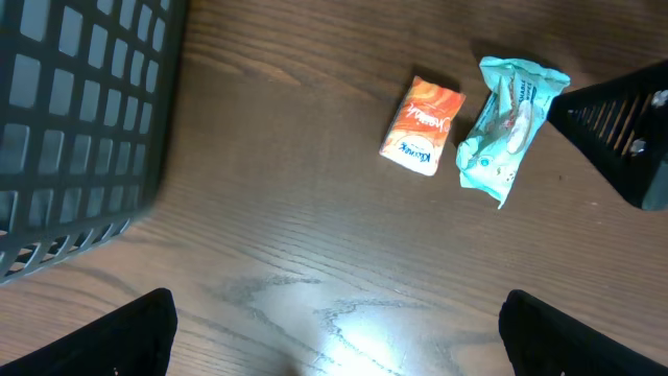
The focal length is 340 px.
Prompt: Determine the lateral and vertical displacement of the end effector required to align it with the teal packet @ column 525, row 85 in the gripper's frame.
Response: right: 15.1 cm, then up: 2.8 cm

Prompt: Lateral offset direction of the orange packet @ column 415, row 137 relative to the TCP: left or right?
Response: right

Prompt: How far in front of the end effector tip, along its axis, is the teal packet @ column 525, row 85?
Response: 20.8 cm

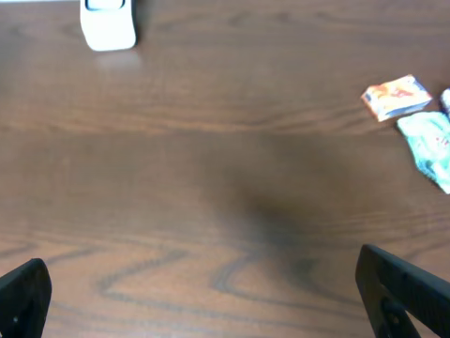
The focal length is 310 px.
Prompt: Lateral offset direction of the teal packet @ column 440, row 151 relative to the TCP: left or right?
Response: right

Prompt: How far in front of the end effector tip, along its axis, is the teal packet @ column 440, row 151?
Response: 28.5 cm

